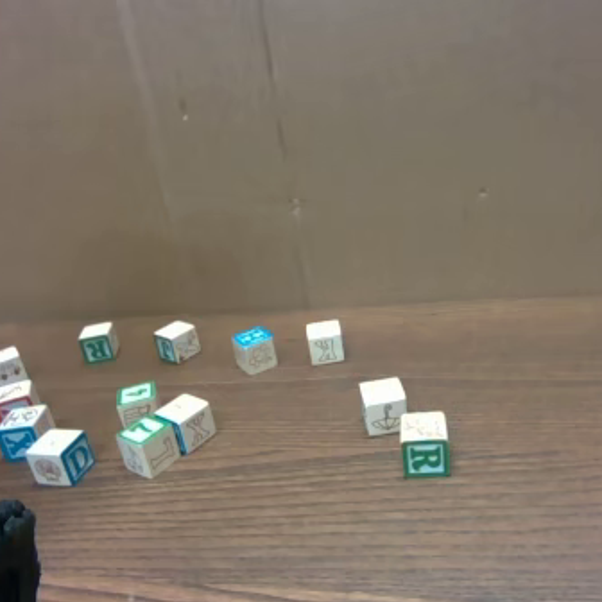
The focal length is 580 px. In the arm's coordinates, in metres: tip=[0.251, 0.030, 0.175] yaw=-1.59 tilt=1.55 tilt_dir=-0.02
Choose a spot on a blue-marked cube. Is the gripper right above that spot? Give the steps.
Blue-marked cube: at (29, 421)
Spot straight below the gripper: below the image
Gap right in the image ≈ -0.267 m
Gap up in the image ≈ 0.302 m
Image right, in the arm's axes = (cos(yaw), sin(yaw)) = (cos(-1.59), sin(-1.59)) = (-0.019, -1.000)
Image up, in the arm's axes = (-sin(yaw), cos(yaw)) = (1.000, -0.019)
Move = gap right · image right + gap up · image up = -0.267 · (-0.019, -1.000) + 0.302 · (1.000, -0.019) = (0.307, 0.261) m
Target = tip + move = (0.251, 0.030) + (0.307, 0.261) = (0.558, 0.291) m
Length of the move = √(0.307² + 0.261²) = 0.403 m
Lined up (within 0.02 m)? 0.403 ≥ 0.02, so no
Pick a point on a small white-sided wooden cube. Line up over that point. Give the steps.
Small white-sided wooden cube: at (384, 395)
Spot straight below the gripper: below the image
Gap right in the image ≈ 0.011 m
Gap up in the image ≈ 0.284 m
Image right, in the arm's axes = (cos(yaw), sin(yaw)) = (cos(-1.59), sin(-1.59)) = (-0.019, -1.000)
Image up, in the arm's axes = (-sin(yaw), cos(yaw)) = (1.000, -0.019)
Move = gap right · image right + gap up · image up = 0.011 · (-0.019, -1.000) + 0.284 · (1.000, -0.019) = (0.284, -0.016) m
Target = tip + move = (0.251, 0.030) + (0.284, -0.016) = (0.535, 0.014) m
Length of the move = √(0.284² + (-0.016)²) = 0.284 m
Lined up already (within 0.02 m)? 0.284 ≥ 0.02, so no
